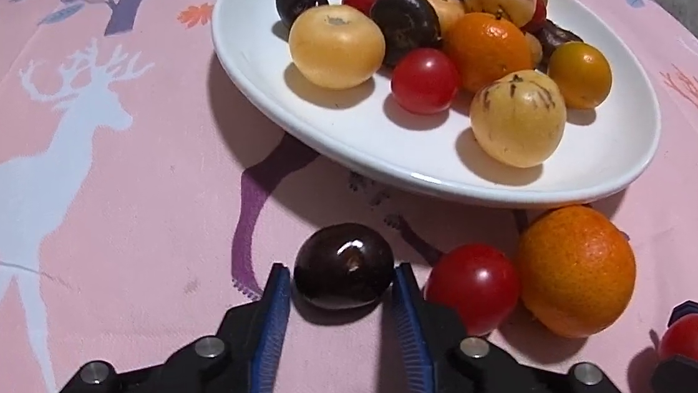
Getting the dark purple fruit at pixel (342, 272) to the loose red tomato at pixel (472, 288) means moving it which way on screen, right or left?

right

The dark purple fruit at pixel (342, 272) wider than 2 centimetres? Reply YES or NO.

YES

